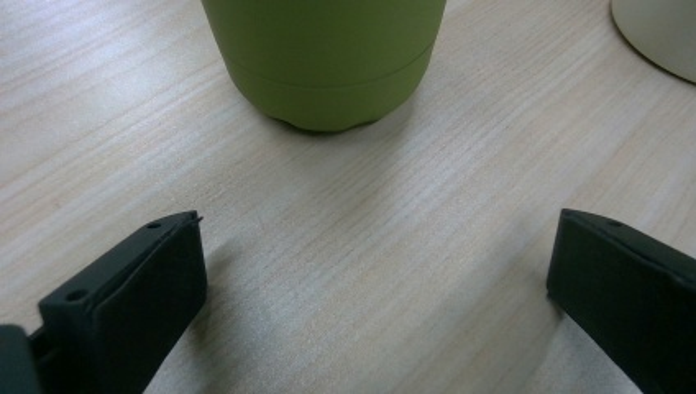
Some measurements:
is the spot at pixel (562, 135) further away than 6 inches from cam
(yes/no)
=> No.
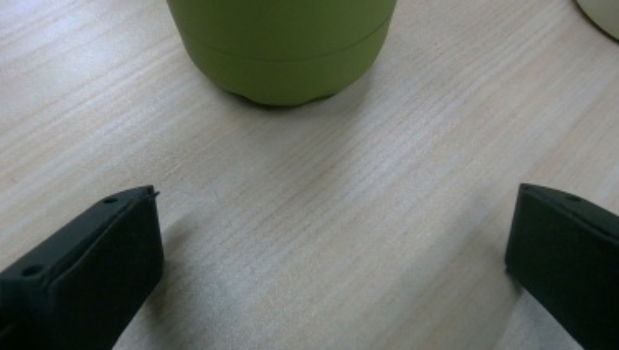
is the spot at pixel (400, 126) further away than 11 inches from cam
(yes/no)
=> No.
